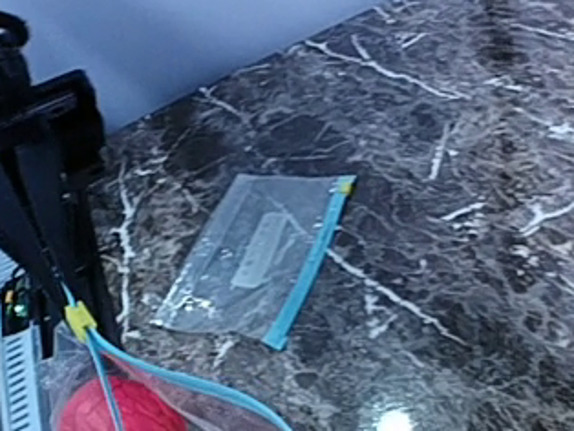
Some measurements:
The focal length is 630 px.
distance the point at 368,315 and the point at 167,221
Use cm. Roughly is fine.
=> 26 cm
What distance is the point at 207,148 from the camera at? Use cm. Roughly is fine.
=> 73 cm
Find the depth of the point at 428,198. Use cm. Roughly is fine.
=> 56 cm
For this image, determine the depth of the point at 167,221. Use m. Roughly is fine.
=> 0.64 m
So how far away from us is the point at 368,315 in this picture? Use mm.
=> 487 mm
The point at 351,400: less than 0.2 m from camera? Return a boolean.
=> false
